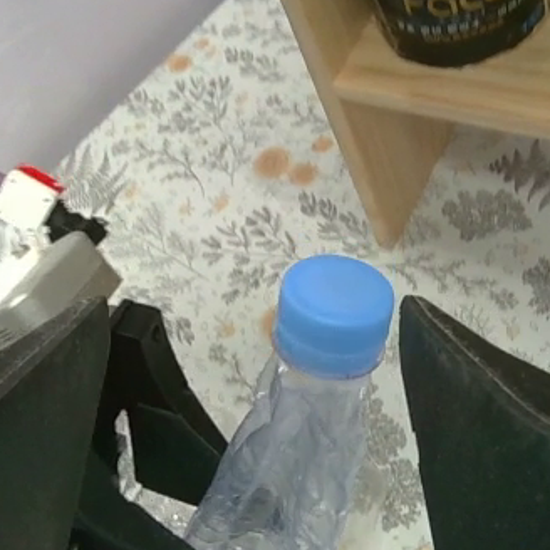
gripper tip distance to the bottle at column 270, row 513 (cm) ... 12
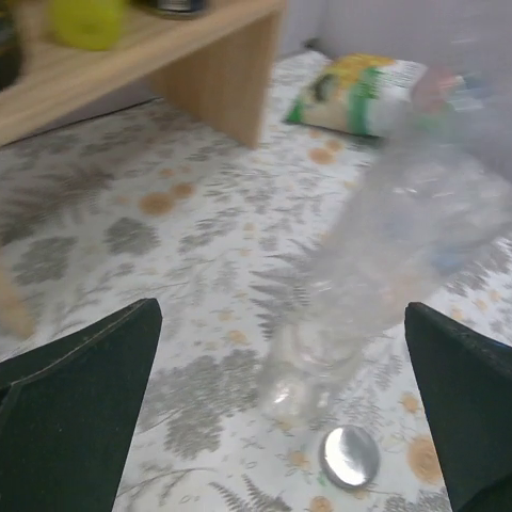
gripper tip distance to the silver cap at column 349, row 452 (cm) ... 29
